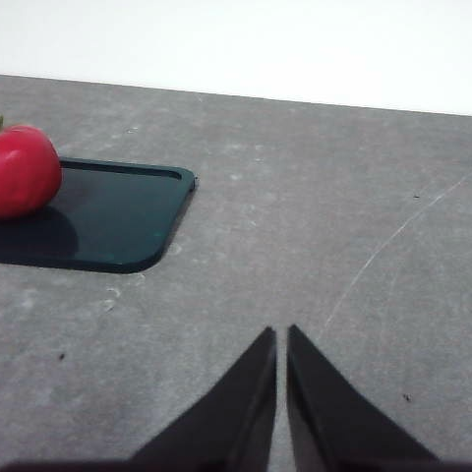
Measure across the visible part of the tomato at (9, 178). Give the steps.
True size ≈ 7.0 cm
Endpoints: (9, 126), (9, 217)
Apparent size = 217 - 126 = 91 px
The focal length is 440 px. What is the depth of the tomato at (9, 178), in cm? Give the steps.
Distance = focal length * true size / apparent size = 440 * 7.0 / 91 = 33.8 cm
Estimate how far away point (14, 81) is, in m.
0.668
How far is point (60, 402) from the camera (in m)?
0.231
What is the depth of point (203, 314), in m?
0.292
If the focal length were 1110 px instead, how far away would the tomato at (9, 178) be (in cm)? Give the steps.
Distance = focal length * true size / apparent size = 1110 * 7.0 / 91 = 85.4 cm
